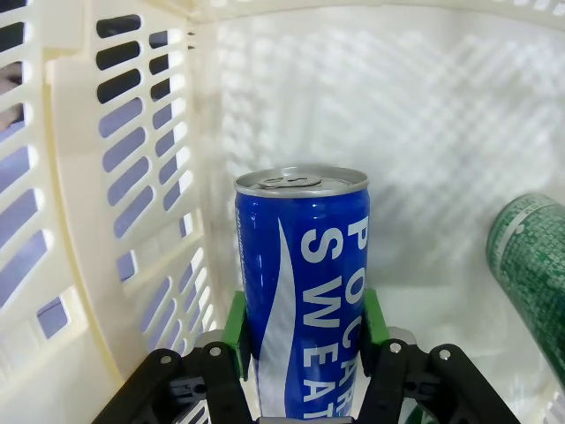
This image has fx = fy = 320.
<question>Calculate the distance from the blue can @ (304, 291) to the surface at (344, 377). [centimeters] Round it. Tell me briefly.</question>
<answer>About 5 cm apart.</answer>
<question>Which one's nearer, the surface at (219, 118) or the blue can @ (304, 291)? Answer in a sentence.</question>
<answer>I'd say the blue can @ (304, 291).</answer>
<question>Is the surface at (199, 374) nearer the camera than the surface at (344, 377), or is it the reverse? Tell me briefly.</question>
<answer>Going with the surface at (199, 374).</answer>
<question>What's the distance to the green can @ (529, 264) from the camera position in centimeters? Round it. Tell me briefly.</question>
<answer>Somewhere near 10 cm.</answer>
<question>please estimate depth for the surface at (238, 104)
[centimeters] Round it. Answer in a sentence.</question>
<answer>It's roughly 15 cm from the lens.</answer>
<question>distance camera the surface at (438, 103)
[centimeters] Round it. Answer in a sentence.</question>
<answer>The camera is 13 cm from the surface at (438, 103).</answer>
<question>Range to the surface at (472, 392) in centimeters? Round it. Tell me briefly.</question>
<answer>7 cm from the camera.</answer>
